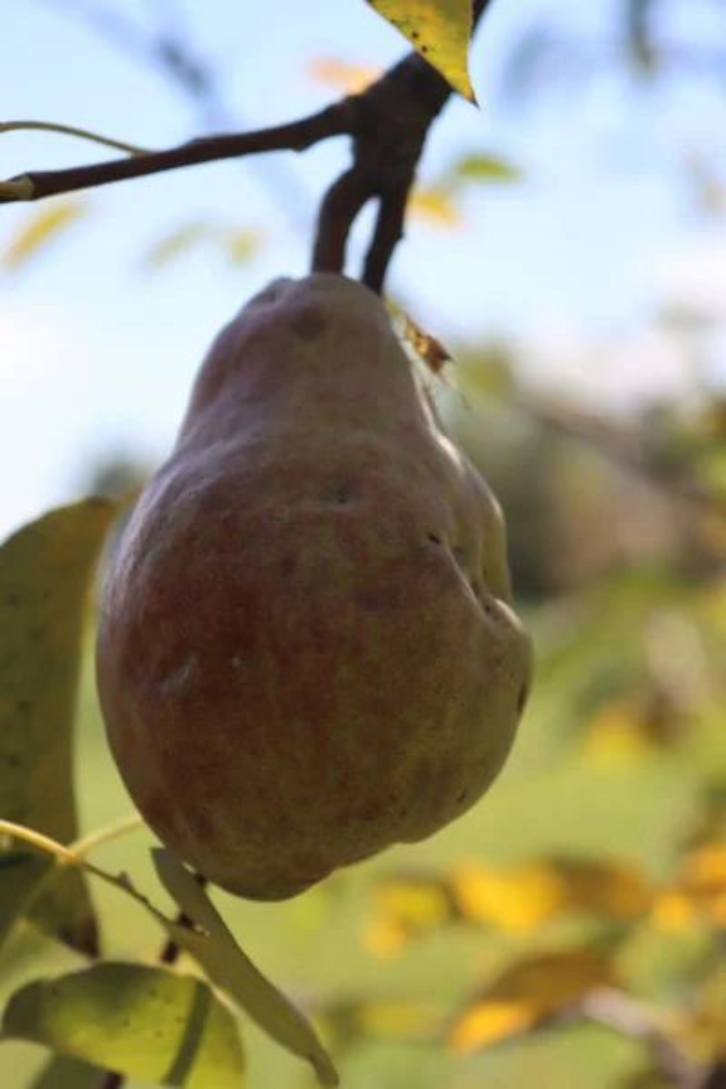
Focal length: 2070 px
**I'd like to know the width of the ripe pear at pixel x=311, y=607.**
0.073 m wide.

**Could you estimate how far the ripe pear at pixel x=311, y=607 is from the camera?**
Maybe 0.351 m.

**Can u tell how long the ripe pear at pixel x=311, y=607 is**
It's about 0.108 m long.

